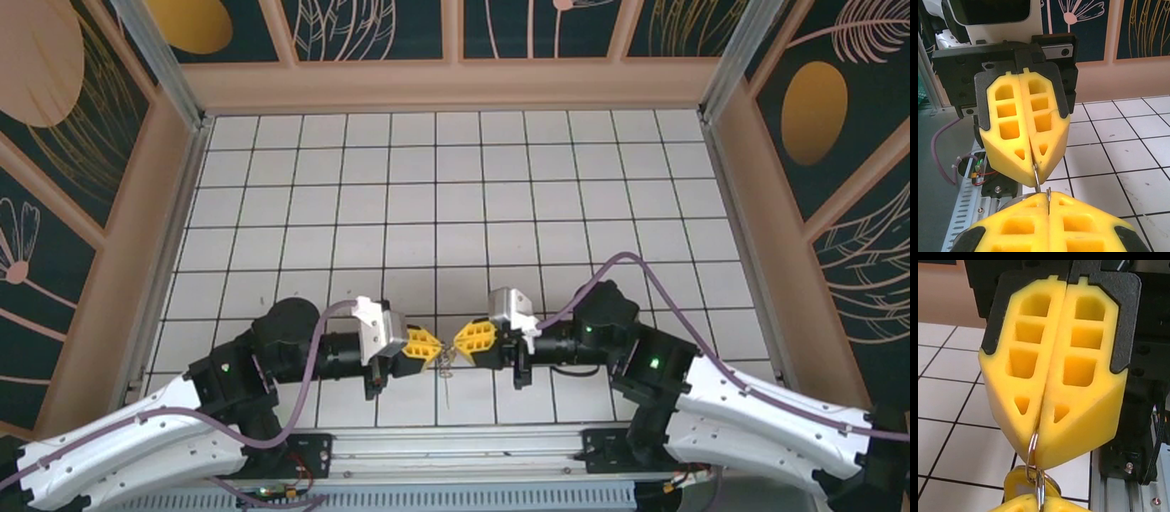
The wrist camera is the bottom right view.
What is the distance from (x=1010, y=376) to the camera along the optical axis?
0.109 metres

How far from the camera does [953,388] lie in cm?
54.9

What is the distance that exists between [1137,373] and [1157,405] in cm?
31.2

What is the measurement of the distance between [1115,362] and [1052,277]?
43 millimetres

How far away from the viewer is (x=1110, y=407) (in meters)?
0.110

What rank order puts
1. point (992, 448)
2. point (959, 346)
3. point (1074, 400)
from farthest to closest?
point (959, 346) > point (992, 448) > point (1074, 400)

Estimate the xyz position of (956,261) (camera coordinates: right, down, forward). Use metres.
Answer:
(-0.189, -0.268, 0.711)

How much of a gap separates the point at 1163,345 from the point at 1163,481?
310 mm

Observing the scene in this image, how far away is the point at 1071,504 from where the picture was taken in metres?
0.083

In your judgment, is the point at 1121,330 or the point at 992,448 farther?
the point at 992,448

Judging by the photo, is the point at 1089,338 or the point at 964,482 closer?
the point at 1089,338

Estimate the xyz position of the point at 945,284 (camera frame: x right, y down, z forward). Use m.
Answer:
(-0.222, -0.227, 0.742)

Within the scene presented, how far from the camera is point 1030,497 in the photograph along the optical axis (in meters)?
0.088

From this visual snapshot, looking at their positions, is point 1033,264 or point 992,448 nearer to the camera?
point 1033,264

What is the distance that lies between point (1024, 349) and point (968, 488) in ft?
1.067

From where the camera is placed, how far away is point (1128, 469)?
41.3 centimetres

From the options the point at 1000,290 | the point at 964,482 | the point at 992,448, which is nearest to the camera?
the point at 1000,290

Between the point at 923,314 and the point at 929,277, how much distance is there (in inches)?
3.57

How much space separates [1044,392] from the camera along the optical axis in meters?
0.107

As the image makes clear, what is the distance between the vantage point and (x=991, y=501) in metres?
0.383

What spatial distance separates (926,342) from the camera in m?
0.662

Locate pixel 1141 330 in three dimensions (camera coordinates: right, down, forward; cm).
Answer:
(4.6, -2.6, 15.8)

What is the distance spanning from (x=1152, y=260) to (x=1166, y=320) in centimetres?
2.8
